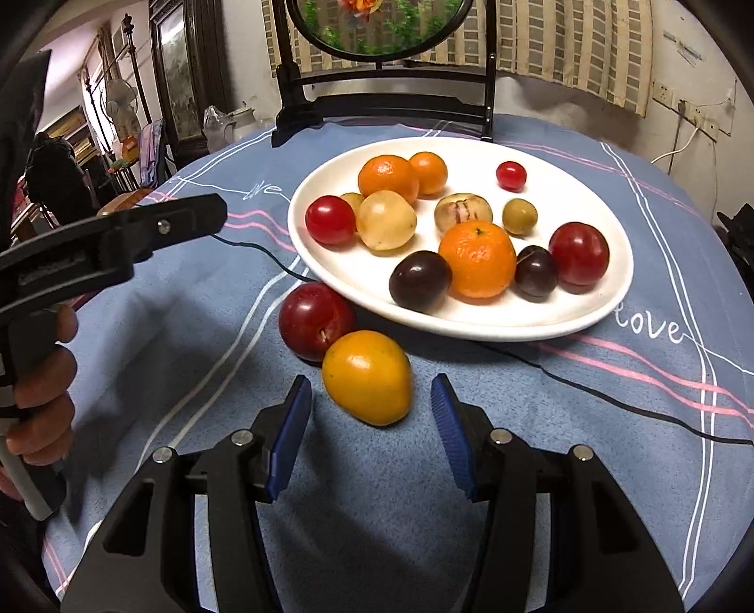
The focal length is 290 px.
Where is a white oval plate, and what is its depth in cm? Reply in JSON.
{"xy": [471, 326], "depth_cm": 10.9}
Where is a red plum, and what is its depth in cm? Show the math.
Location: (314, 321)
Edge pixels: (287, 347), (339, 294)
Apparent size = √((339 − 287)² + (347 − 294)²) = 74 px
Real size ≈ 3.5 cm
Depth = focal length × real size ÷ apparent size = 290 × 3.5 ÷ 74 = 13.7 cm
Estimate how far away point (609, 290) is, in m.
0.124
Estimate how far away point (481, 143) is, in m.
0.256
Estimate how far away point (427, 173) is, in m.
0.210
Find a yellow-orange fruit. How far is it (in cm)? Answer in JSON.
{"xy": [368, 377], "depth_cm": 10.6}
